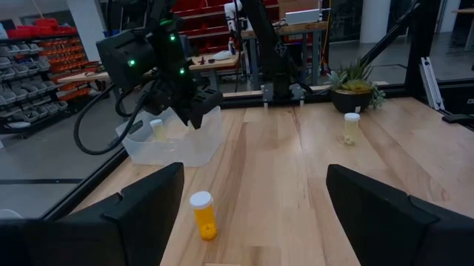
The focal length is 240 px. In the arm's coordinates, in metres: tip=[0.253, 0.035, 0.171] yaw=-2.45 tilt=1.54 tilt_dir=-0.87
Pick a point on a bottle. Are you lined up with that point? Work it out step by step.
Bottle: at (201, 198)
Spot straight below the gripper: below the image
Offset right in the image ≈ -0.069 m
Offset up in the image ≈ 0.144 m
Image right, in the arm's axes = (cos(yaw), sin(yaw)) = (cos(-2.45), sin(-2.45)) = (-0.770, -0.638)
Image up, in the arm's axes = (-sin(yaw), cos(yaw)) = (0.638, -0.770)
Move = offset right * image right + offset up * image up = -0.069 * (-0.770, -0.638) + 0.144 * (0.638, -0.770) = (0.145, -0.067) m
New position = tip + move = (0.253, 0.035) + (0.145, -0.067) = (0.398, -0.032) m
Distance to move = sqrt(0.145^2 + (-0.067)^2) = 0.160 m
Lined up (within 0.02 m)? 0.160 >= 0.02, so no
